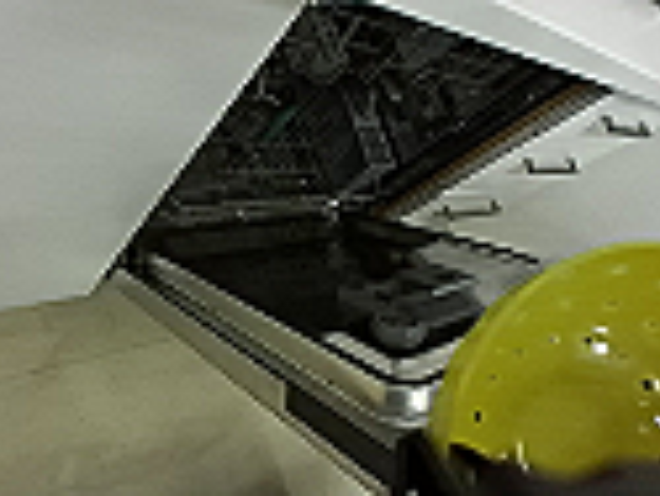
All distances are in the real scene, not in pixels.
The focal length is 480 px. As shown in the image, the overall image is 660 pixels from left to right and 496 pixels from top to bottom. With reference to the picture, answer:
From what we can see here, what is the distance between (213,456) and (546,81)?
3.327 feet

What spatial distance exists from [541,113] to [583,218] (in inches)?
14.48

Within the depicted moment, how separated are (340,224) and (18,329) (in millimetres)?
642

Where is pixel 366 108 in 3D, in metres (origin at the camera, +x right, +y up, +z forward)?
(0.078, 0.293, 1.001)

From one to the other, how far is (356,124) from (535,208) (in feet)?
1.774

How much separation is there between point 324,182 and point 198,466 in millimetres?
660

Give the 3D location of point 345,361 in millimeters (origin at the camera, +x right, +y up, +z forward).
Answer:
(14, -101, 426)

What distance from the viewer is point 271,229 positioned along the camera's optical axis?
0.971m

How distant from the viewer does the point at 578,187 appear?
113.7 cm

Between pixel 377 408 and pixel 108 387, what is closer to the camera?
pixel 377 408

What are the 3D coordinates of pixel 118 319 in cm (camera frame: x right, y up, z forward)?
(-43.5, -14.7, 100.8)

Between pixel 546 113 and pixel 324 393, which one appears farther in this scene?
pixel 546 113

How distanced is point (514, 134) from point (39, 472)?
106.3 centimetres

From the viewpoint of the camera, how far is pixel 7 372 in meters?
0.867

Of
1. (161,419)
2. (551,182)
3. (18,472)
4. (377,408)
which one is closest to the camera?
(377,408)

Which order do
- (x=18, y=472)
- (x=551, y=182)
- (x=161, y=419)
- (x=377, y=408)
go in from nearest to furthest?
(x=377, y=408)
(x=18, y=472)
(x=161, y=419)
(x=551, y=182)

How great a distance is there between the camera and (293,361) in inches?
18.80

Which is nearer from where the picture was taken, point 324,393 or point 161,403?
point 324,393

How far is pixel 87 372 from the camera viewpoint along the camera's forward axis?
93.7 centimetres

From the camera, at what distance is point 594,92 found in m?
0.865

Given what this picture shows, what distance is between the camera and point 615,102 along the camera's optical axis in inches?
34.86

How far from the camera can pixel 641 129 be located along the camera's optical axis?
100.2 centimetres

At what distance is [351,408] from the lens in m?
0.410
